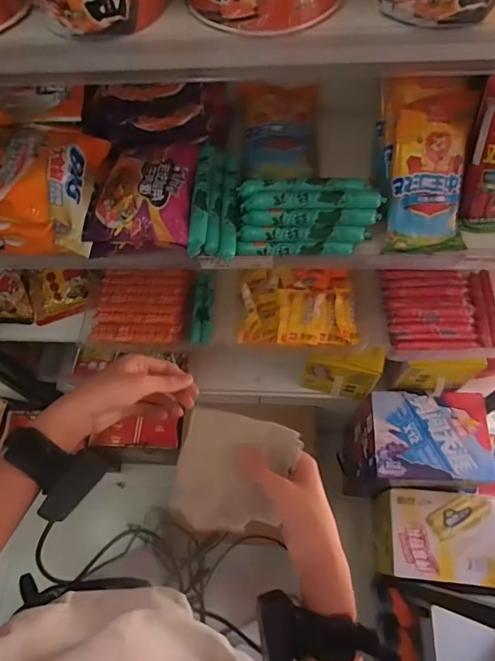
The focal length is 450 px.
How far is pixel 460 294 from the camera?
0.83 meters

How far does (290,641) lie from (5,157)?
65.1 cm

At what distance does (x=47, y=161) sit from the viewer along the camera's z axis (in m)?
0.59

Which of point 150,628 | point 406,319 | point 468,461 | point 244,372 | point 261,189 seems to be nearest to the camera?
point 150,628

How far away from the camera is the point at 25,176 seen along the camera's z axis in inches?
22.43

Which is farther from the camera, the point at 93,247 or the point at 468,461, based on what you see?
the point at 468,461

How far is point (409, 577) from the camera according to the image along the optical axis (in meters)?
1.07

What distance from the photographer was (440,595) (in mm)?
943

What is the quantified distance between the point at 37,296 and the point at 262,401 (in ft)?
2.12

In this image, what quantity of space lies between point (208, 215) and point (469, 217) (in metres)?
0.37

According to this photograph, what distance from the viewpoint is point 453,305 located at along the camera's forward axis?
817 millimetres

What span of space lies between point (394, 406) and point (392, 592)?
0.50 meters

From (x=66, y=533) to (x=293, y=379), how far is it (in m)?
1.06

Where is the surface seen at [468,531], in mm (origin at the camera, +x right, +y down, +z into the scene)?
(553, 501, 1130)

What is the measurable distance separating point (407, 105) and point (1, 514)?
0.66 metres

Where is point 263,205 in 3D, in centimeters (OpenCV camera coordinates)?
(2.1, -16.6, 60.1)

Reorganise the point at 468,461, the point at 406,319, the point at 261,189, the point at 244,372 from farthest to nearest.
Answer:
the point at 244,372 > the point at 468,461 > the point at 406,319 > the point at 261,189

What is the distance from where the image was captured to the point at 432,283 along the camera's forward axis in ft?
2.80

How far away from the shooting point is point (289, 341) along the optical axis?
33.24 inches

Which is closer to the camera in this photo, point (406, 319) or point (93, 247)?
point (93, 247)

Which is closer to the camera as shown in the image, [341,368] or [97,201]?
[97,201]

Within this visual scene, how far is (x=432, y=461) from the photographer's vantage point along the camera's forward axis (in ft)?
3.43

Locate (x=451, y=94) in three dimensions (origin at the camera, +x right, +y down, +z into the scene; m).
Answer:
(0.263, -0.303, 0.583)
